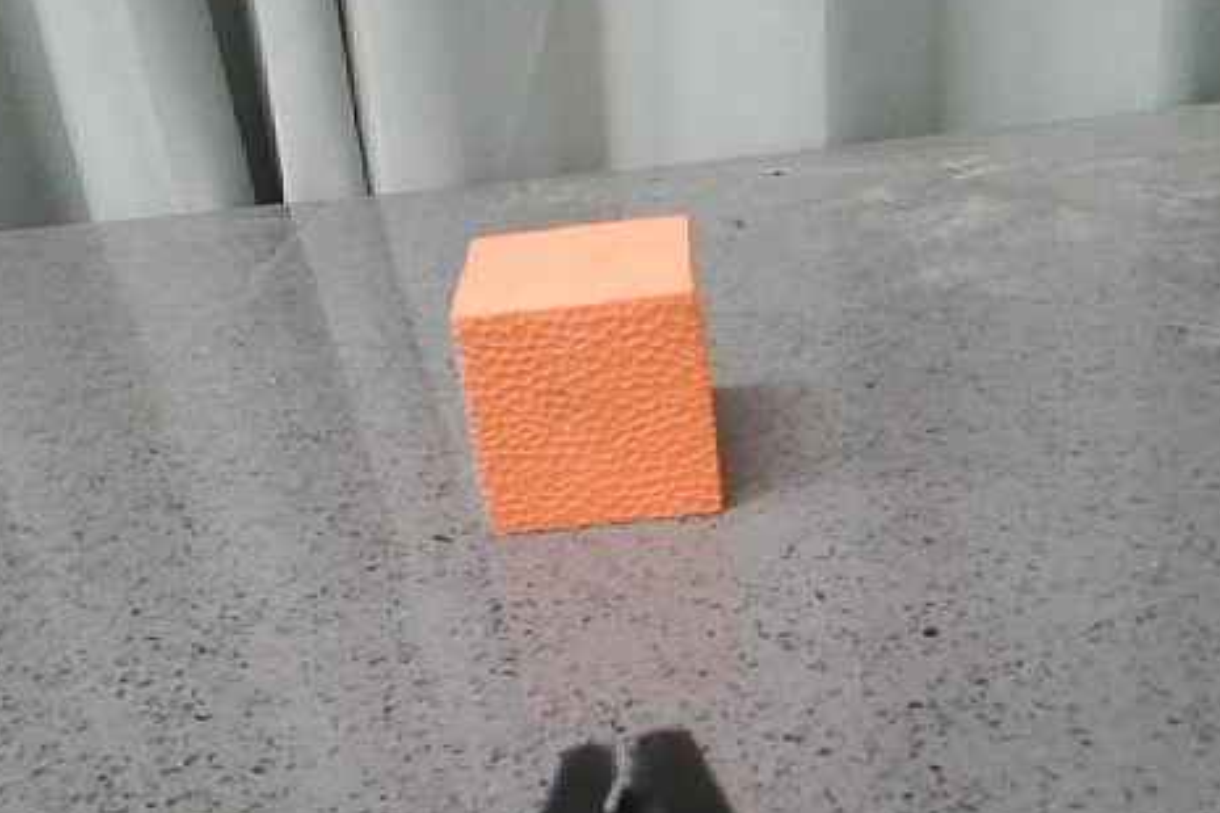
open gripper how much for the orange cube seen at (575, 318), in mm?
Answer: 58 mm
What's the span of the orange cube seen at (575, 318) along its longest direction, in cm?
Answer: 8.2 cm
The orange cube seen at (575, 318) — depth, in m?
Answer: 0.298 m
